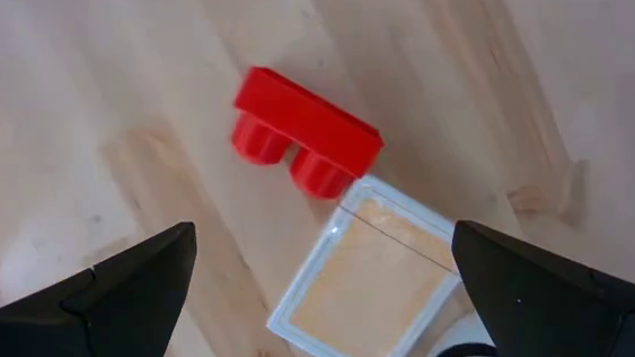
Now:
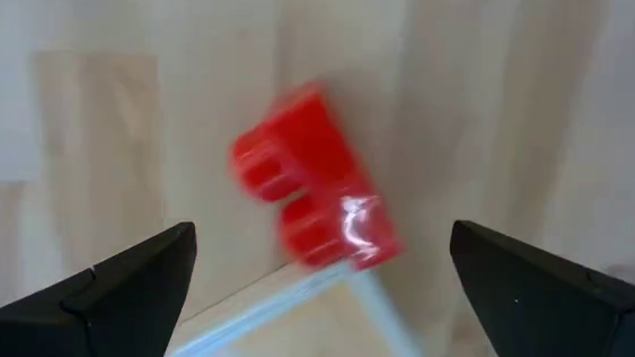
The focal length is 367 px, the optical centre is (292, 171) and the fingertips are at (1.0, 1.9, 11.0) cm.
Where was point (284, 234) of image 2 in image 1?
[300, 183]
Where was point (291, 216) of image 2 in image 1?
[297, 167]
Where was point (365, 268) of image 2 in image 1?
[364, 173]
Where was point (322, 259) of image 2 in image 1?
[336, 189]
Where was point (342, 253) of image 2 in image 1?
[350, 176]
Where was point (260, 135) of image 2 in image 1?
[242, 119]
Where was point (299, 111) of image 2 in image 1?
[249, 81]
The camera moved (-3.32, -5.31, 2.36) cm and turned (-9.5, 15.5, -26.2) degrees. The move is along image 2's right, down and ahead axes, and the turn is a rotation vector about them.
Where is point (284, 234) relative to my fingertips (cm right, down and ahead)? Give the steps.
Same point in image 1: (300, 183)
Lens distortion: small
Corrected for the turn = (300, 183) rotated by (9.5, -15.5, 26.2) degrees = (209, 102)
Disparity in y = 102 − 234 = -132 px
Pixels from centre = 102 − 171 = -69 px
Depth = (focal length × move down − pixels from centre × move ahead) / disparity = (367 × (-5.31) − (-69) × 2.36) / (-132) = (-1948.77 − (-162.84)) / (-132) = -1785.93 / (-132) = 13.5 cm
Right of the camera = (x − centre x) × depth / focal length = (284 − 292) × 13.5 / 367 = -0.3 cm
Down from the camera = (y − centre y) × depth / focal length = (234 − 171) × 13.5 / 367 = 2.3 cm
From the fingertips = (right, down, depth) − fingertips = (-0.3, 2.3, 13.5) − (1.0, 1.9, 11.0) = (-1.3, 0.4, 2.5) cm
Between the fingers? no
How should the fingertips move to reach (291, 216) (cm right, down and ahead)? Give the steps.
Same point in image 1: (297, 167)
Lens distortion: small
Corrected for the turn = (297, 167) rotated by (9.5, -15.5, 26.2) degrees = (214, 86)
Disparity in y = 86 − 216 = -130 px
Pixels from centre = 86 − 171 = -85 px
Depth = (focal length × move down − pixels from centre × move ahead) / disparity = (367 × (-5.31) − (-85) × 2.36) / (-130) = (-1948.77 − (-200.6)) / (-130) = -1748.17 / (-130) = 13.4 cm
Right of the camera = (x − centre x) × depth / focal length = (291 − 292) × 13.4 / 367 = 0.0 cm
Down from the camera = (y − centre y) × depth / focal length = (216 − 171) × 13.4 / 367 = 1.6 cm
From the fingertips = (right, down, depth) − fingertips = (0.0, 1.6, 13.4) − (1.0, 1.9, 11.0) = (-1.0, -0.3, 2.4) cm
Between the fingers? no
